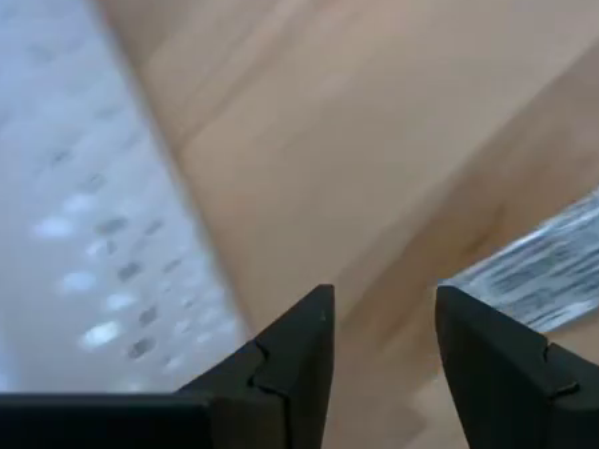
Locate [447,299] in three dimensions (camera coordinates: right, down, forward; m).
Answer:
(0.033, 0.016, 0.092)

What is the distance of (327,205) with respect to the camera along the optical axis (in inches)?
5.38

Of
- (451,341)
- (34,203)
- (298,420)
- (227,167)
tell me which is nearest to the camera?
(298,420)

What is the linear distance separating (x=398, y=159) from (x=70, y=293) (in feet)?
0.419

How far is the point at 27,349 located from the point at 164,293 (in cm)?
6.3

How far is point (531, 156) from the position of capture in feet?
0.387

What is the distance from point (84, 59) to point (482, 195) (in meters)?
0.143

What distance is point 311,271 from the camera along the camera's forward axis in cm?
13.9

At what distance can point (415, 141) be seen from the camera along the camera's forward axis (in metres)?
0.128

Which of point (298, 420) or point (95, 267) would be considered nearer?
point (298, 420)

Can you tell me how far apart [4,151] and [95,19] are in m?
0.060

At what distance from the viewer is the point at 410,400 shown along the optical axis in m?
0.131

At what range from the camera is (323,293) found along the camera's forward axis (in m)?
0.098

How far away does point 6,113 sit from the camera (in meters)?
0.171

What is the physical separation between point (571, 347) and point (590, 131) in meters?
0.062

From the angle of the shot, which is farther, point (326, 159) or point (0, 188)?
point (0, 188)

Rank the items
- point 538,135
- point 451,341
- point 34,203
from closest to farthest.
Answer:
point 451,341 < point 538,135 < point 34,203

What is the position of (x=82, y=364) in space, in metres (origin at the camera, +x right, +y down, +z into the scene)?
(-0.080, 0.052, 0.167)

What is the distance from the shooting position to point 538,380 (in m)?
0.057

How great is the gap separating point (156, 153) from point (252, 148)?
0.115 feet

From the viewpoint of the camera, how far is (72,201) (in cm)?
16.4

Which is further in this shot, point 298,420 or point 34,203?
point 34,203

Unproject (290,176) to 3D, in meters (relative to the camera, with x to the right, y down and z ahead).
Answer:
(-0.003, -0.015, 0.140)
